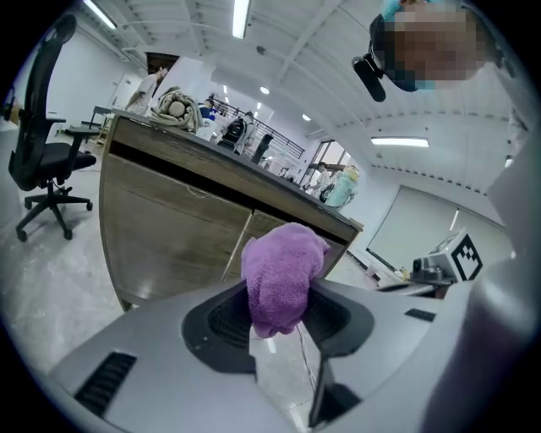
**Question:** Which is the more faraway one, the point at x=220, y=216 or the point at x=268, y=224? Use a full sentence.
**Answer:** Of the point at x=220, y=216 and the point at x=268, y=224, the one farther from the camera is the point at x=268, y=224.

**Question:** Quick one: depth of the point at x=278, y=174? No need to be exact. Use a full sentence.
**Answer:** As far as I can tell, the point at x=278, y=174 is 0.67 meters from the camera.

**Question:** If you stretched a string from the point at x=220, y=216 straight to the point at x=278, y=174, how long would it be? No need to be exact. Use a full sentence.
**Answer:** The point at x=278, y=174 lies at a distance from the point at x=220, y=216 of about 0.48 meters.

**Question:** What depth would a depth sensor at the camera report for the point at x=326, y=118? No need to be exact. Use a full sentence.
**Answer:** The camera is separated from the point at x=326, y=118 by 2.61 meters.

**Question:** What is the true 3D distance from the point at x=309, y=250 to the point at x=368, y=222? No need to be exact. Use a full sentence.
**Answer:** Measured point to point, the point at x=309, y=250 and the point at x=368, y=222 are 4.22 meters apart.

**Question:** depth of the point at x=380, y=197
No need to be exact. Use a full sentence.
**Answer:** Looking through the camera, the point at x=380, y=197 is about 3.08 meters away.

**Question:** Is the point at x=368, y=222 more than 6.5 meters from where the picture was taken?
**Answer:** no

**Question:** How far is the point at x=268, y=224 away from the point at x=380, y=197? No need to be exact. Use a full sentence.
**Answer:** The point at x=268, y=224 and the point at x=380, y=197 are 4.26 meters apart.

